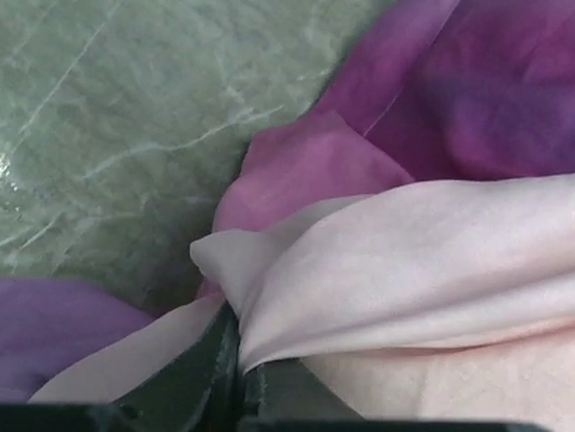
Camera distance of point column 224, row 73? That's 318 millimeters.
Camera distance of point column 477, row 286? That's 129 millimeters.
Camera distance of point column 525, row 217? That's 136 millimeters.
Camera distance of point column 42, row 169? That's 262 millimeters.
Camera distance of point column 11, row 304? That's 242 millimeters.
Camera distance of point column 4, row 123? That's 252 millimeters.
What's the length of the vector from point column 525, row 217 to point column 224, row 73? The distance is about 220 millimeters.
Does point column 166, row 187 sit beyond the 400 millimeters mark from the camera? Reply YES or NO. NO
